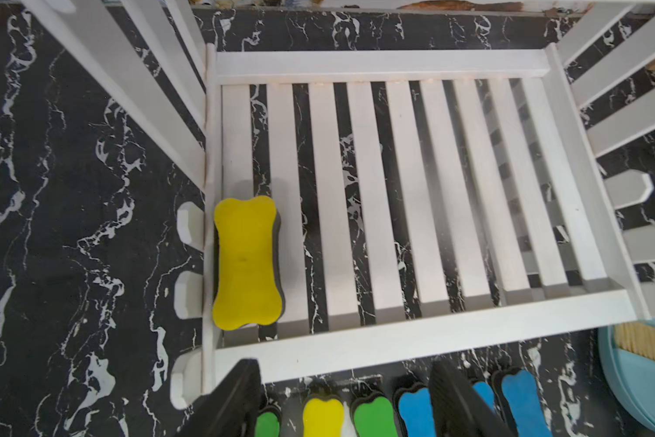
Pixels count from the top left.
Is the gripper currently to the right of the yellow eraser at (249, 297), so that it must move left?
yes
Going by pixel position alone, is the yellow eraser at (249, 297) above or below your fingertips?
above
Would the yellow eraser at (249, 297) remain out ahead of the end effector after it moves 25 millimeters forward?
yes
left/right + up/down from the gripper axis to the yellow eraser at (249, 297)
54 millimeters left / 27 millimeters down
